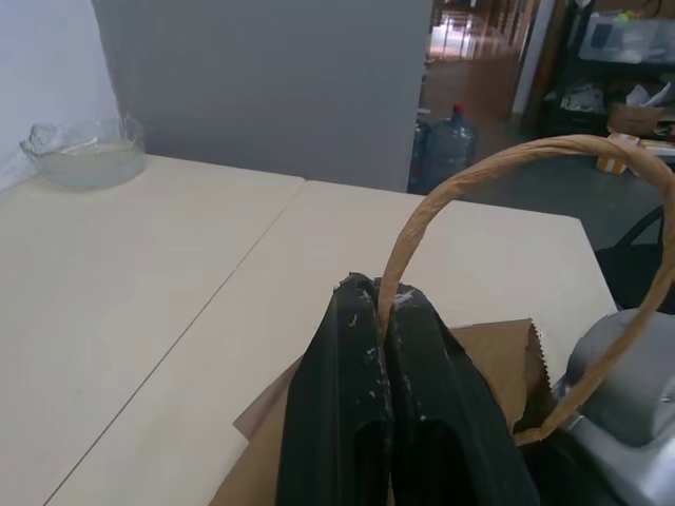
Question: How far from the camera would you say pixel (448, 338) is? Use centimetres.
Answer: ~7.2 cm

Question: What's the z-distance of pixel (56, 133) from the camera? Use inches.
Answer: ~25.9 in

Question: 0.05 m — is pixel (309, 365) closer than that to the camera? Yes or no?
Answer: no

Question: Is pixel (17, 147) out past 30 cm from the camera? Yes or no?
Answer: yes

